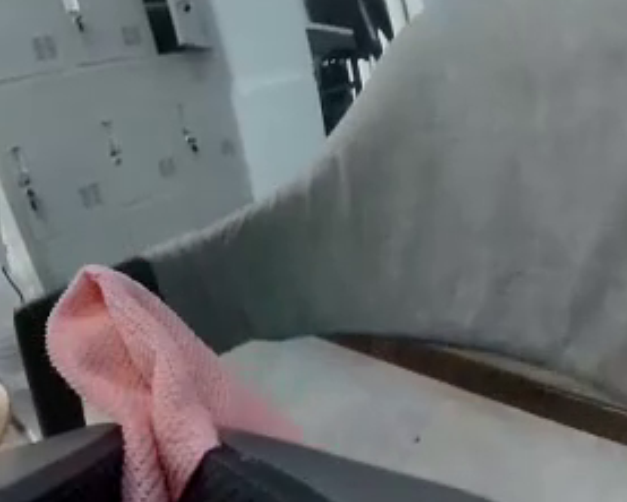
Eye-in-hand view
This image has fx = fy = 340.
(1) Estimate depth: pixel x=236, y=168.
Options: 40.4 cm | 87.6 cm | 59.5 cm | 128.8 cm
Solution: 128.8 cm
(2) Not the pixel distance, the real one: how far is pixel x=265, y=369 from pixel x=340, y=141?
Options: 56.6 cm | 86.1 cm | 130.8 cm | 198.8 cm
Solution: 86.1 cm
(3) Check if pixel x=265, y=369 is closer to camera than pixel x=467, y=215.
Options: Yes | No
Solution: No
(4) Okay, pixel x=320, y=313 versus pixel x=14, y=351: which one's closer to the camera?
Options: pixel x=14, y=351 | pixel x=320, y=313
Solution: pixel x=320, y=313
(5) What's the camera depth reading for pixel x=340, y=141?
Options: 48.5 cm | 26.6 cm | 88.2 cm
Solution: 26.6 cm
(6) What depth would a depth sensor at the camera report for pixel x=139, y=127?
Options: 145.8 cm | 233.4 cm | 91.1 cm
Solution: 91.1 cm
